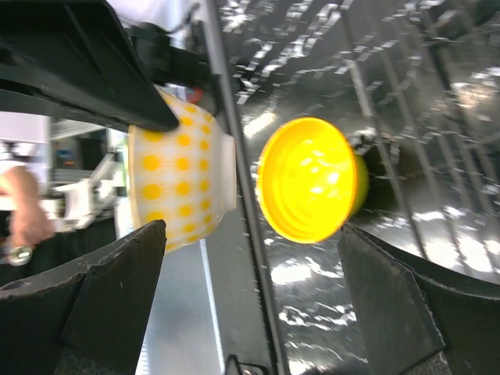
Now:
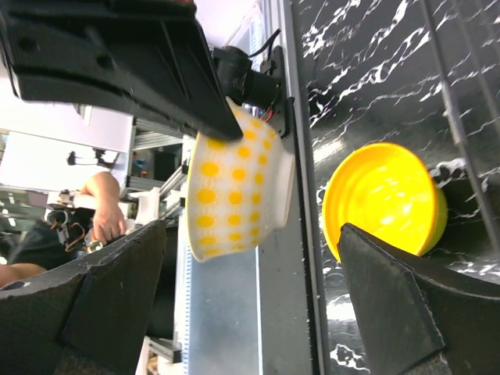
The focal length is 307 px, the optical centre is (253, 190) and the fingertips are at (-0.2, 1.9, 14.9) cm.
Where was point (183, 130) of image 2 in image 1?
[113, 125]
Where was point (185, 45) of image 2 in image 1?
[99, 32]
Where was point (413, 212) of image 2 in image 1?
[338, 180]
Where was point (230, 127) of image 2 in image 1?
[165, 117]
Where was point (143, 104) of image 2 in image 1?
[61, 101]
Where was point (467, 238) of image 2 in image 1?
[384, 197]
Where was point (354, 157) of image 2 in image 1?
[283, 132]
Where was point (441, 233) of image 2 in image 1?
[365, 195]
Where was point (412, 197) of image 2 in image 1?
[336, 166]
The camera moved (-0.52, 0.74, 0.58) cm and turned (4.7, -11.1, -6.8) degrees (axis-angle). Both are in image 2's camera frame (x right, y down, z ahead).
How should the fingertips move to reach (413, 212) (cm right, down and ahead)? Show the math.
In image 1: (338, 180)
Lens distortion: small
Without the rotation = (338, 180) rotated by (-4.7, 11.1, 6.8) degrees = (406, 220)
Disparity in y = 220 - 212 = 8 px, too small to triangulate
Depth by eye: about 28.5 cm
Right of the camera: about 15.0 cm
Down from the camera: about 2.1 cm
Offset = (right, down, depth) - fingertips = (15.0, 2.1, 28.5) - (-0.2, 1.9, 14.9) = (15.2, 0.2, 13.6) cm
Between the fingers? no
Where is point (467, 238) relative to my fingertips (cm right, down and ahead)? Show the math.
In image 1: (384, 197)
Lens distortion: small
Without the rotation = (384, 197) rotated by (-4.7, 11.1, 6.8) degrees = (459, 246)
Disparity in x = 459 - 467 = -8 px, too small to triangulate
Depth by eye: about 27.8 cm
Right of the camera: about 19.7 cm
Down from the camera: about 4.4 cm
Offset = (right, down, depth) - fingertips = (19.7, 4.4, 27.8) - (-0.2, 1.9, 14.9) = (19.9, 2.5, 12.9) cm
Between the fingers? no
